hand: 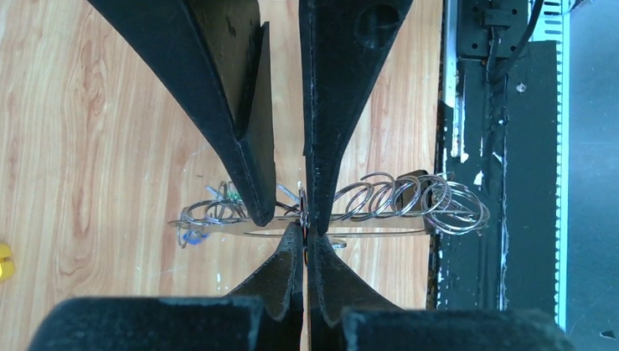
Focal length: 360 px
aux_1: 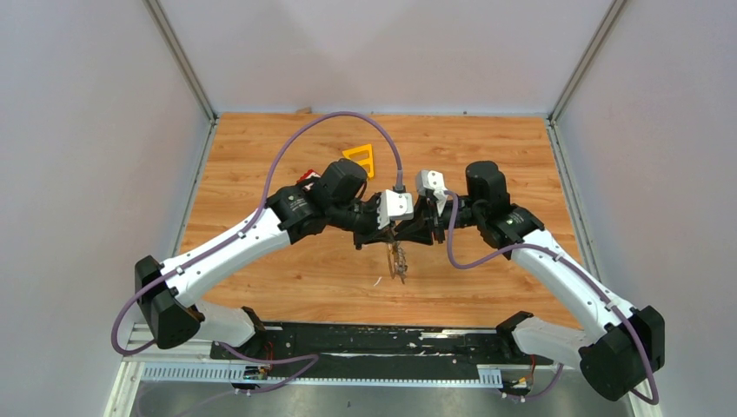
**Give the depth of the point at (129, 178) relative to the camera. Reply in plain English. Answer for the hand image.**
Measured from the camera, the point at (129, 178) is 0.377 m away.

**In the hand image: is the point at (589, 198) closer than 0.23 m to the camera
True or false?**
false

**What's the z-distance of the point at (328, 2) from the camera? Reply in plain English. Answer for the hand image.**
Relative to the camera, the point at (328, 2) sits at a depth of 0.064 m.

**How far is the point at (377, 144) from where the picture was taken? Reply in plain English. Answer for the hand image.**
Measured from the camera, the point at (377, 144) is 0.378 m away.

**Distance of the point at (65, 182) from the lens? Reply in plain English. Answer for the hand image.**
Relative to the camera, the point at (65, 182) sits at a depth of 0.377 m.

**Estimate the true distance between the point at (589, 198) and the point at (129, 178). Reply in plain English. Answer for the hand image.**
Between the point at (589, 198) and the point at (129, 178), the distance is 0.476 m.

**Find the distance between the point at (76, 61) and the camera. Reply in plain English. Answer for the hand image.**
The point at (76, 61) has a depth from the camera of 0.390 m.

